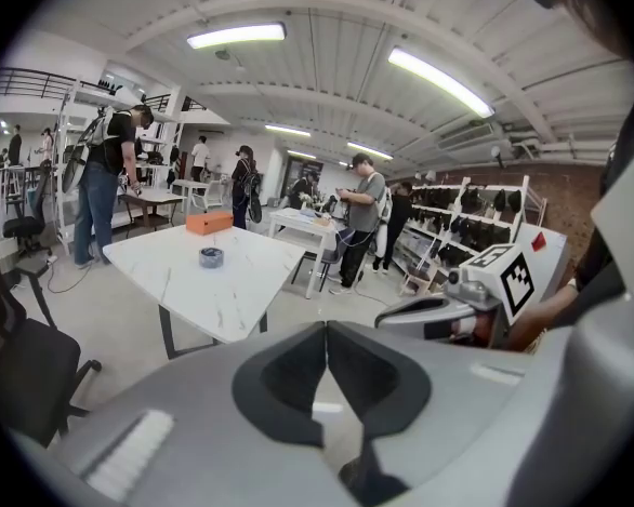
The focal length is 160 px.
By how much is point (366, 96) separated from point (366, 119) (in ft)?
2.748

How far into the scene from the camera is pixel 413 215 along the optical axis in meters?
3.080

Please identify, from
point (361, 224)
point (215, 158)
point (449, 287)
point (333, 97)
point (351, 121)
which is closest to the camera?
point (449, 287)

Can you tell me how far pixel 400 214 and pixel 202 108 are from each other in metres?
6.302

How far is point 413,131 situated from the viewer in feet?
7.859

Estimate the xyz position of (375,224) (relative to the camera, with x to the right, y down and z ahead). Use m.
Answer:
(0.669, -0.329, 1.768)

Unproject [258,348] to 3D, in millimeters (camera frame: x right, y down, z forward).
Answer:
(-27, 44, 68)

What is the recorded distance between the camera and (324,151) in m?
4.546

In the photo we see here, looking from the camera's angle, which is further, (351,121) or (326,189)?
(326,189)

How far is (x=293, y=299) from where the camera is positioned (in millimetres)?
1654

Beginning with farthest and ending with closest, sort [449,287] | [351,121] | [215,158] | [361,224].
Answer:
[215,158], [351,121], [361,224], [449,287]

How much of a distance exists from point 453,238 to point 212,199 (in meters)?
4.170

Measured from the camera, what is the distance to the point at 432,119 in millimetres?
1883

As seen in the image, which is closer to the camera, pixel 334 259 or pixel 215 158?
pixel 334 259

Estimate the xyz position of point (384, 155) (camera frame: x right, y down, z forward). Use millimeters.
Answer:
(1693, -2452, 3492)

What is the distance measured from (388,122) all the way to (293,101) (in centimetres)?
200.9

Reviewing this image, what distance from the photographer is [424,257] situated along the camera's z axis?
2351mm

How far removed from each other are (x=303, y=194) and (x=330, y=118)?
7.059ft

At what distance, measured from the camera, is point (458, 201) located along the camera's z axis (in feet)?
6.228

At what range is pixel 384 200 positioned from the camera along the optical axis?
1.705 m

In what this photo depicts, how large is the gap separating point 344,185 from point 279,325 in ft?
15.586

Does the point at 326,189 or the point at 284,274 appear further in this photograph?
the point at 326,189

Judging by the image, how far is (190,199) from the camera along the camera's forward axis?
8.327 ft
